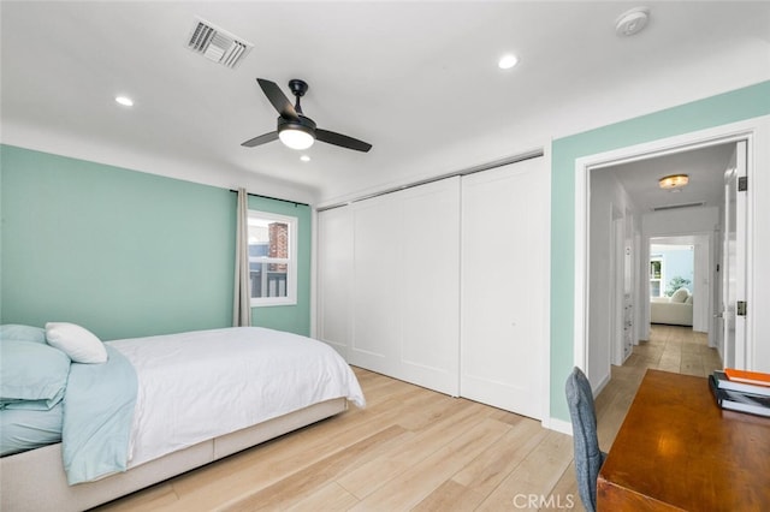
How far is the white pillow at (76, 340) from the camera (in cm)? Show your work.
Edges: (48, 322), (103, 362)
Physical span ≈ 44.0 cm
Apparent span = sqrt((103 - 48)^2 + (362 - 322)^2) = 68 px
Focal length ≈ 330 px
Depth = focal length * physical span / apparent span = 330 * 44.0 / 68 = 213.5 cm
